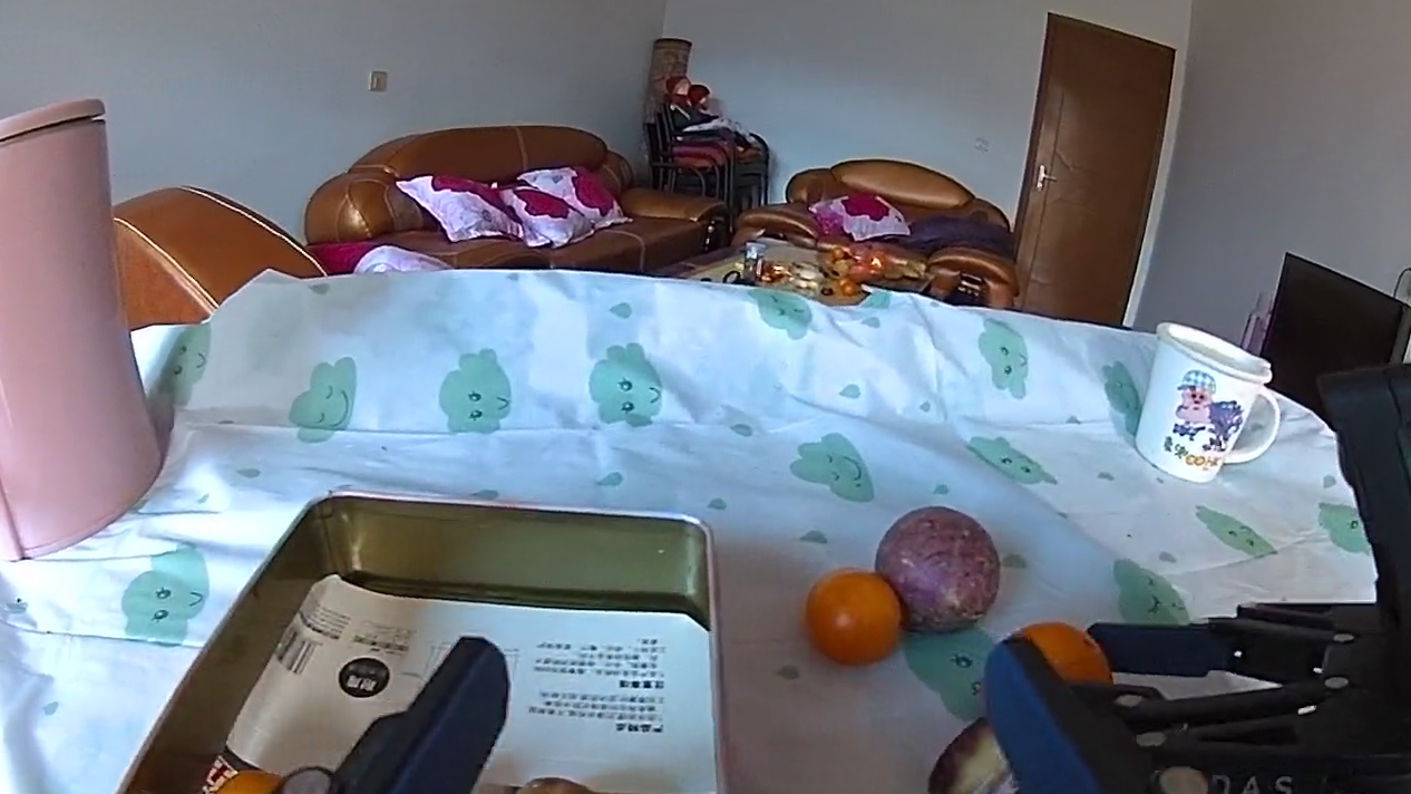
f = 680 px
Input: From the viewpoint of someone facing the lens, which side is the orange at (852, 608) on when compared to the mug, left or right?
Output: right
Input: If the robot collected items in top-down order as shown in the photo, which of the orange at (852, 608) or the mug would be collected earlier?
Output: the mug
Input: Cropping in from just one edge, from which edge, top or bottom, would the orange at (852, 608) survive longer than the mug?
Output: top
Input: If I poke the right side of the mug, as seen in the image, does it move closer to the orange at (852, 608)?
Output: yes
